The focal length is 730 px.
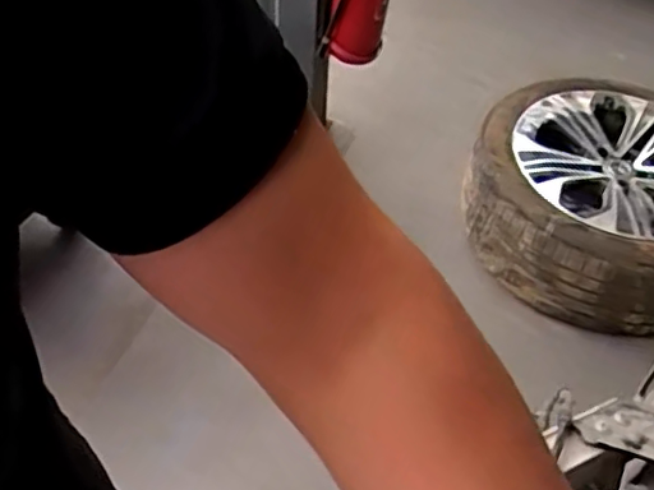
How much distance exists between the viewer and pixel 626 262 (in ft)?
4.593

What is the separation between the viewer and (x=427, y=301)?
0.254m

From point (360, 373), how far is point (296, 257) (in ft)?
0.147

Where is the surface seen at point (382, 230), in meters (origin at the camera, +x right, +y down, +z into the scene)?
(0.019, -0.005, 0.255)

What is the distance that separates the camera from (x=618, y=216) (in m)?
1.531

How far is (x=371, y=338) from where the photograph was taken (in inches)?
9.60

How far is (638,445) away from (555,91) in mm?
1130

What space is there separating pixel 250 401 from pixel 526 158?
0.785m

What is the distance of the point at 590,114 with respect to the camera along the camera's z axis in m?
1.702

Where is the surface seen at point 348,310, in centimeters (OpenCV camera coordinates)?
(0.7, 2.1, 23.8)

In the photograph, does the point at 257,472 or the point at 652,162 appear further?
the point at 652,162

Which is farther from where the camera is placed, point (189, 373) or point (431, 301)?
point (189, 373)

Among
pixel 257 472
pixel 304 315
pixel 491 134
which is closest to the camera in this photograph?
pixel 304 315

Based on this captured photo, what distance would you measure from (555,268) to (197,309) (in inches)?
52.00

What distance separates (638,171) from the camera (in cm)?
158.2

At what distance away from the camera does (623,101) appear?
167.6 cm

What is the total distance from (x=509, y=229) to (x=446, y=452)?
51.41 inches

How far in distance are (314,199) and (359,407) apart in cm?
7.1

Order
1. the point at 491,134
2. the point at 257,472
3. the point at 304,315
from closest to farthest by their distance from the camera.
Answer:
the point at 304,315
the point at 257,472
the point at 491,134

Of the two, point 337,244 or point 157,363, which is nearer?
point 337,244

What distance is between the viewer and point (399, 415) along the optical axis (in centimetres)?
24.4

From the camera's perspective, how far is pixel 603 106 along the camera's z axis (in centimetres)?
176.0

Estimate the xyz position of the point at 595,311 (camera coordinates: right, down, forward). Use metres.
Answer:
(0.561, 0.140, 1.496)
